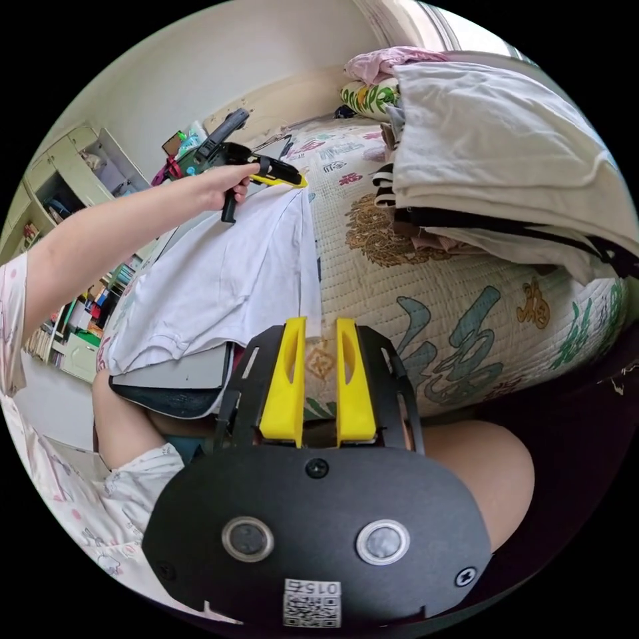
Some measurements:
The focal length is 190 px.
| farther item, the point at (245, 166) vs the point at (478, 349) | The point at (245, 166). |
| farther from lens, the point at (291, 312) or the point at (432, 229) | The point at (291, 312). |
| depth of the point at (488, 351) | 18.1 cm. |
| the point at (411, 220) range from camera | 16.0 cm. |
